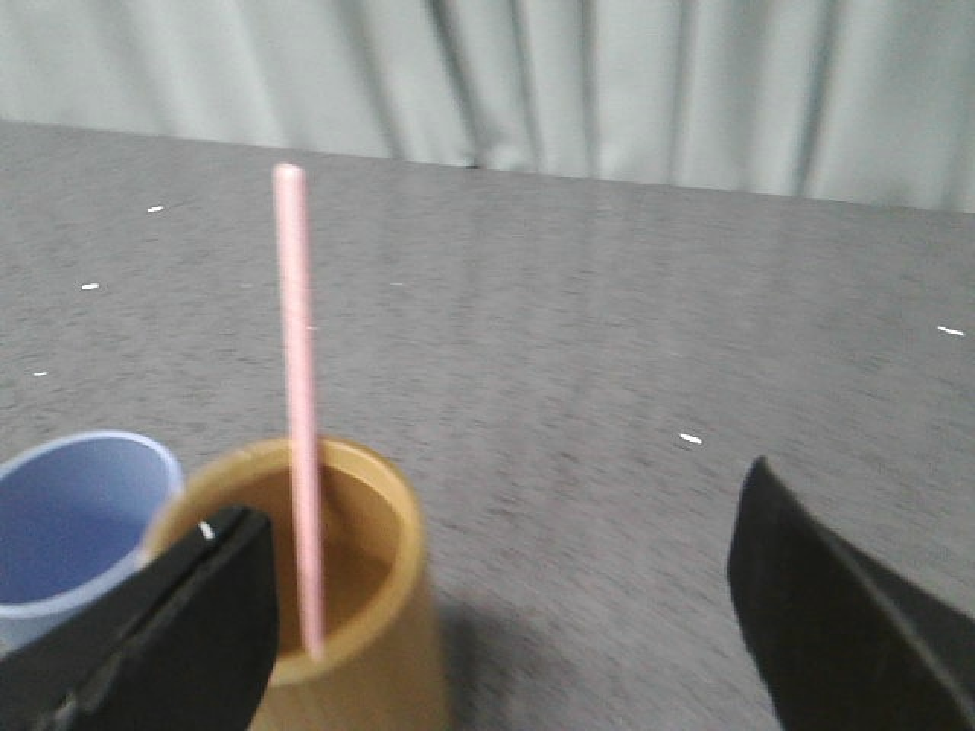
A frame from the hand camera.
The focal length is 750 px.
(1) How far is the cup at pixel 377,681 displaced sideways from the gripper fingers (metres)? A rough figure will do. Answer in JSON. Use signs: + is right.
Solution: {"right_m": -0.03}
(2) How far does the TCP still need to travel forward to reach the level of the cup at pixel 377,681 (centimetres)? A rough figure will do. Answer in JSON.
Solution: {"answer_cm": 7}
